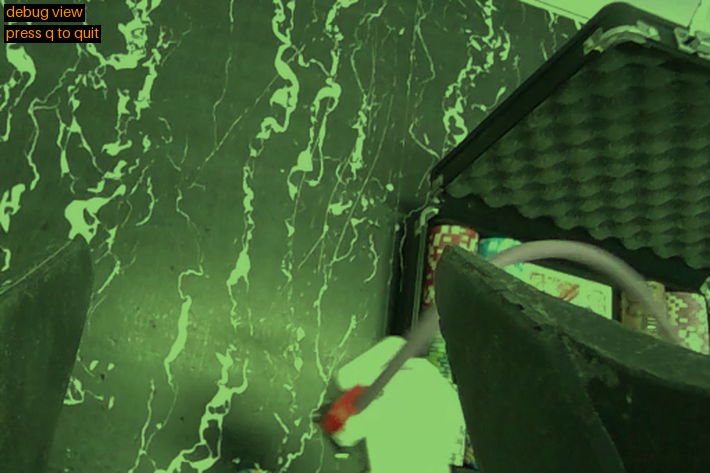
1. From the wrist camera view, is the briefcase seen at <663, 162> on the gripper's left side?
No
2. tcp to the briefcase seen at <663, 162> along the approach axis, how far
8 inches
